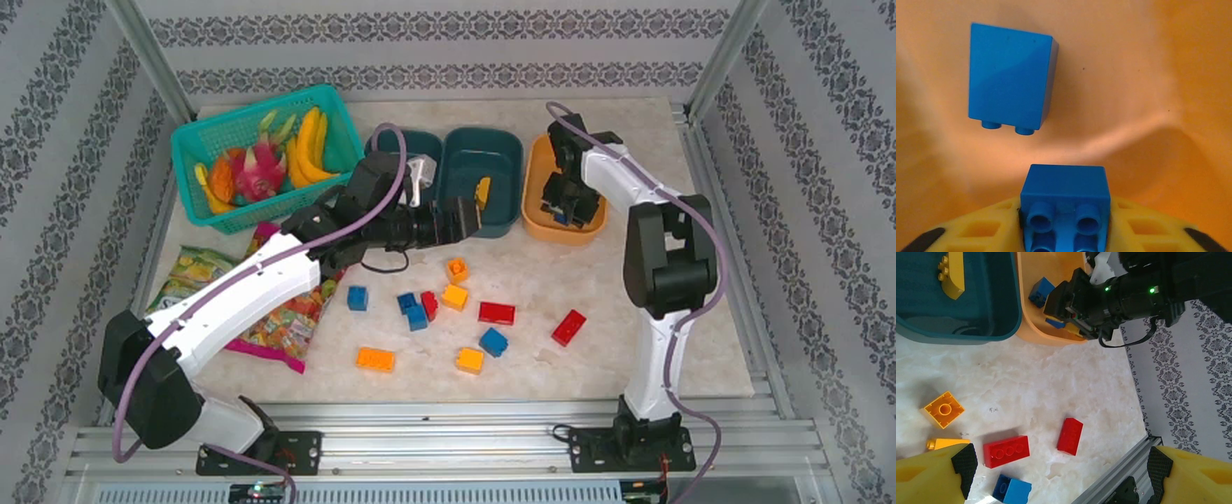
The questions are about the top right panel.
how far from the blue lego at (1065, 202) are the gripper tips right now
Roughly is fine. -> 2 centimetres from the fingertips.
